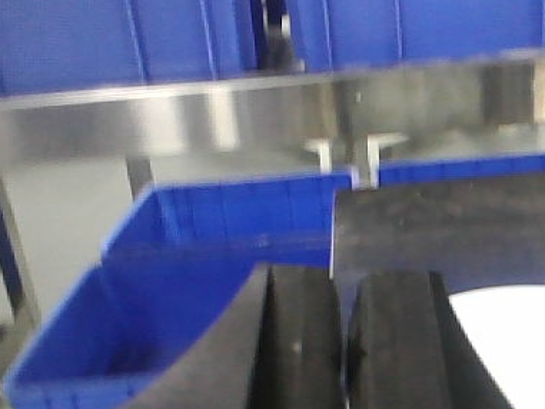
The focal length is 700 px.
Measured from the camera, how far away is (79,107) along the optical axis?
629 millimetres

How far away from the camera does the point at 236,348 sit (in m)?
0.093

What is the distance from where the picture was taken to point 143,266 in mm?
1160

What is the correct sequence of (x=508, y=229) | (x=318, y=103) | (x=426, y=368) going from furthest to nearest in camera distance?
(x=318, y=103)
(x=508, y=229)
(x=426, y=368)

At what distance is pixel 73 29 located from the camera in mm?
666

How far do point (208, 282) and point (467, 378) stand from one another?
1083 millimetres

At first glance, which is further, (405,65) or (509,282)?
(405,65)

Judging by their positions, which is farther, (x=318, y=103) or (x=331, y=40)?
(x=331, y=40)

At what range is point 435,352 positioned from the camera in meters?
0.092

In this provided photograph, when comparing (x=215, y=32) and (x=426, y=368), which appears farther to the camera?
(x=215, y=32)

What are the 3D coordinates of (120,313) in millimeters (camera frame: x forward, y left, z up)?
(1195, 245, -176)

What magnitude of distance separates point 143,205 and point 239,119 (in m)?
0.794

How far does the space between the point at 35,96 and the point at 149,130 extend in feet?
0.371

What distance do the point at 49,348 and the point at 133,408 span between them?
96.2 centimetres

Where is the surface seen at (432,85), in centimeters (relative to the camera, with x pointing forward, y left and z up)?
(59.3, -13.6, 10.2)

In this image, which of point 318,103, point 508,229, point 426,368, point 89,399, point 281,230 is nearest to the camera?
point 426,368

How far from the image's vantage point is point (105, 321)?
3.815 ft

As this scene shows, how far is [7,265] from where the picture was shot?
1603 mm

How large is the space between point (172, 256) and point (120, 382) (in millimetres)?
325

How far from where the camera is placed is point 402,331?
0.097m

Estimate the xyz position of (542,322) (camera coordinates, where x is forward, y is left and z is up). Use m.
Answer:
(0.400, -0.153, -0.067)

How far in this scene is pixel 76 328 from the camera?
106.4cm

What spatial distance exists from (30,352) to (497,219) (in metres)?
0.647
